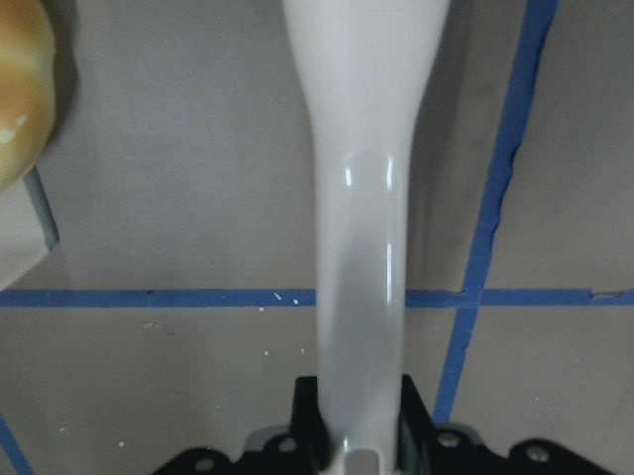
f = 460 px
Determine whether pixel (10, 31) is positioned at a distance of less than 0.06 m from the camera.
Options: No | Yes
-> No
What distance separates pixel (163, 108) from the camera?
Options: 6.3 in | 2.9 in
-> 6.3 in
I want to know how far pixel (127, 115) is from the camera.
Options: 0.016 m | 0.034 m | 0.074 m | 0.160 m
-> 0.160 m
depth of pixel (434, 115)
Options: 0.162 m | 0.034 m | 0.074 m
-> 0.162 m
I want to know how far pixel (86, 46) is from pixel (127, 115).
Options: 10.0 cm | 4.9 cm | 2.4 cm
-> 2.4 cm
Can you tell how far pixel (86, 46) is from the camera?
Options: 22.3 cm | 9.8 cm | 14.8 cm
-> 14.8 cm
